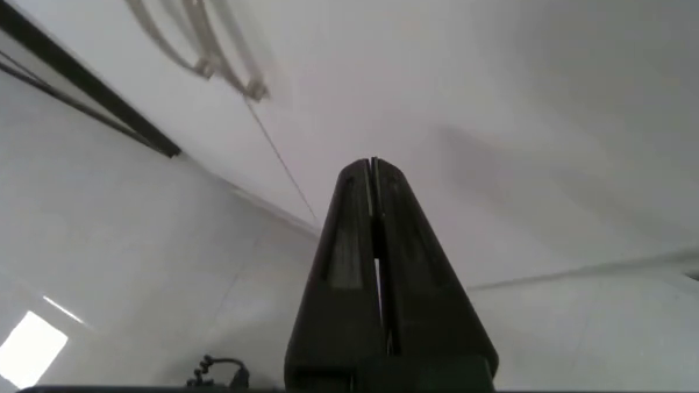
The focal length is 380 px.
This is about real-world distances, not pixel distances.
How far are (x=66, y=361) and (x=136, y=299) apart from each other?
0.759ft

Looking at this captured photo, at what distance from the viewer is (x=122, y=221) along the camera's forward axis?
1041mm

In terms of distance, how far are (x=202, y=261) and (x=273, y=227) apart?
0.206 m

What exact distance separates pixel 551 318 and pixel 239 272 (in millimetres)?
751

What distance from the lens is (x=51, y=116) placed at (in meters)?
1.149

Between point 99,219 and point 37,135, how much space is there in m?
0.369

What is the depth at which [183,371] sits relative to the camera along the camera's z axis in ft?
3.039

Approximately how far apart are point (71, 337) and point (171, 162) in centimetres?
52.3

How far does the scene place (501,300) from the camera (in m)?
0.889

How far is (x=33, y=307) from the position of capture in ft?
3.303

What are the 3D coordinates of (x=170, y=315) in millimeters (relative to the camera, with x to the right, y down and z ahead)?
(-457, 304, 963)

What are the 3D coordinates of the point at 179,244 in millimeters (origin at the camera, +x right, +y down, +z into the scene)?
(-453, 129, 1007)

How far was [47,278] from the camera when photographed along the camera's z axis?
1.022 metres

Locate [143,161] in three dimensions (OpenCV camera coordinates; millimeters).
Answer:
(-591, -102, 1077)

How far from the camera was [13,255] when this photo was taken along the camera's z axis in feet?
3.443

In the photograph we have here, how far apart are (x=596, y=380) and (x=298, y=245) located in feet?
2.390

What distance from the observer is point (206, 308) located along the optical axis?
3.140 feet

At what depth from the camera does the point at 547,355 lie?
846 mm
